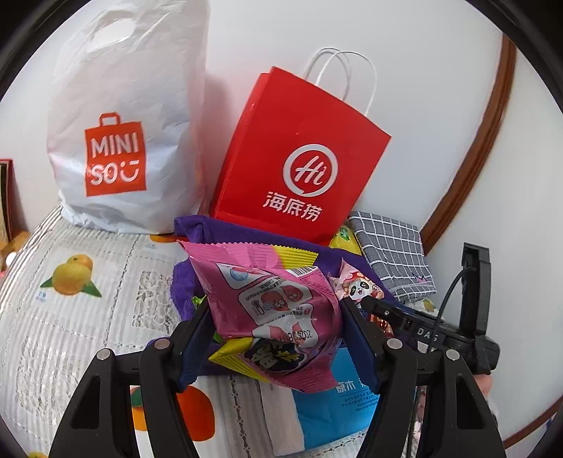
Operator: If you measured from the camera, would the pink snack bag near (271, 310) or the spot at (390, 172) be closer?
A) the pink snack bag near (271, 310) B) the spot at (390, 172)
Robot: A)
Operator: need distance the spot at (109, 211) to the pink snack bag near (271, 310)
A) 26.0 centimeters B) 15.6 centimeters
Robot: A)
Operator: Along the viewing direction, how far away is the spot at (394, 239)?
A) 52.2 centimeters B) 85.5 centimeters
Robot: A)
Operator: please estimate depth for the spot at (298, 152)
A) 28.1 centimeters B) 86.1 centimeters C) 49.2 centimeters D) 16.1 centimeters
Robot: A)
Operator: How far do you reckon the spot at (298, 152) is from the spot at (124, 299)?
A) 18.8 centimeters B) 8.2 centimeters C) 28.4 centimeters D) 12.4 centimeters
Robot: C)
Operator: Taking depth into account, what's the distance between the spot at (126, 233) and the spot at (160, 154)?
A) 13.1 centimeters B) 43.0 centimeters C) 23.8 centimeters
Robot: A)
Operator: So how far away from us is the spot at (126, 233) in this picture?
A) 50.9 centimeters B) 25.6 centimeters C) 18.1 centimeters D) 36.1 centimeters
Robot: B)
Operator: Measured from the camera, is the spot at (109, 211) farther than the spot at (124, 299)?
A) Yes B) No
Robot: A)
